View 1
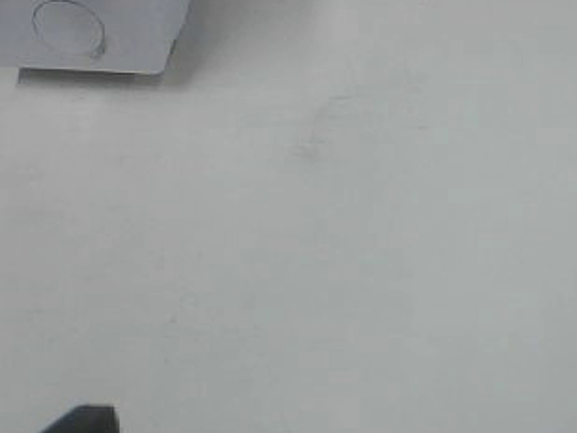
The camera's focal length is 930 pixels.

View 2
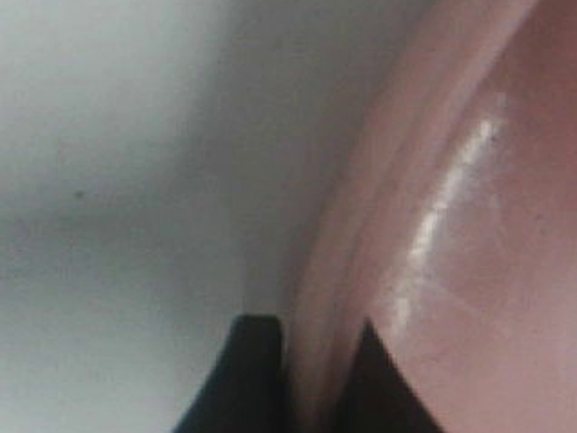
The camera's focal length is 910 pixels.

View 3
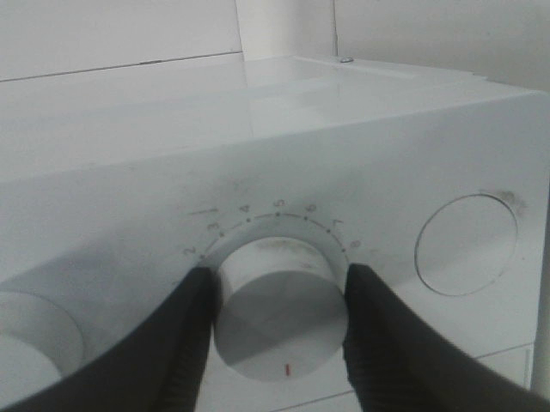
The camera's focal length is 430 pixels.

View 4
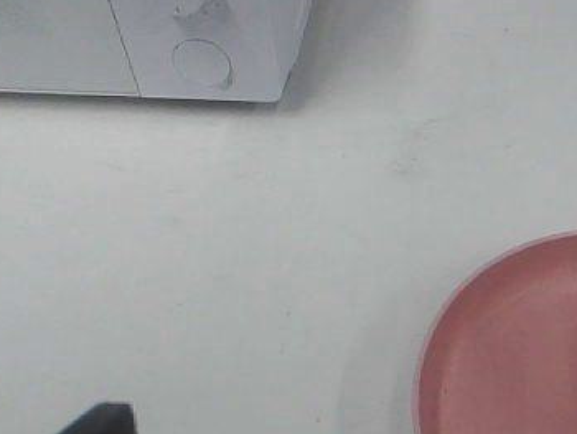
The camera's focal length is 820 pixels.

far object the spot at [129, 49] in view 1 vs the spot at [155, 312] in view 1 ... The spot at [129, 49] in view 1.
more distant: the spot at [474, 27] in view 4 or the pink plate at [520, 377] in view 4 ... The spot at [474, 27] in view 4.
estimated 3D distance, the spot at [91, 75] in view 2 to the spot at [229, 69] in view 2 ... 17mm.
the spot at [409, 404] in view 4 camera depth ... 387mm.
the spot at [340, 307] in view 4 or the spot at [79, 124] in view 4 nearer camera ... The spot at [340, 307] in view 4.
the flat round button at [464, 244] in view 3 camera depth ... 136mm.
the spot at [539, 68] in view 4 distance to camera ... 555mm.
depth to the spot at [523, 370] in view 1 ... 405mm.
